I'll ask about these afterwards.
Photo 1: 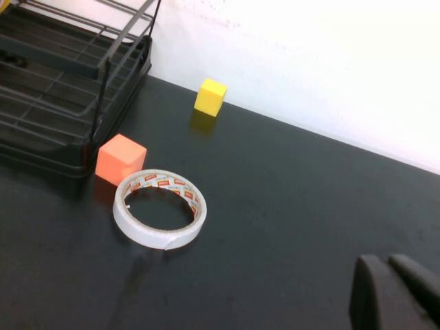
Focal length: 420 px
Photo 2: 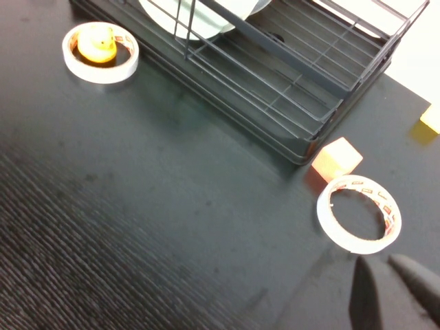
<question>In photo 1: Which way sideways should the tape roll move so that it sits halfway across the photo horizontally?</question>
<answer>Right</answer>
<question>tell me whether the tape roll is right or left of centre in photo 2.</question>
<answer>Right</answer>
